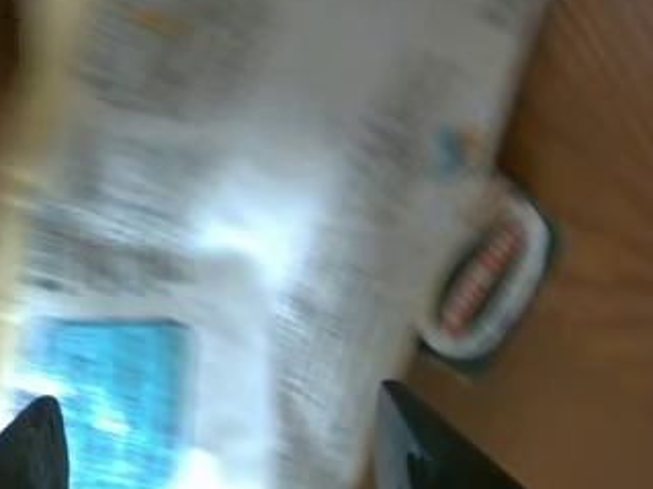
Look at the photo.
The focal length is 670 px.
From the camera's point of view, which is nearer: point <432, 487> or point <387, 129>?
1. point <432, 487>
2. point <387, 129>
1.
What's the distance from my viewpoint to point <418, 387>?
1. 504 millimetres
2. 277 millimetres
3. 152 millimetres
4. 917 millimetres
2.
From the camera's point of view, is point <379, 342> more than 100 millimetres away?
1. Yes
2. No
1.
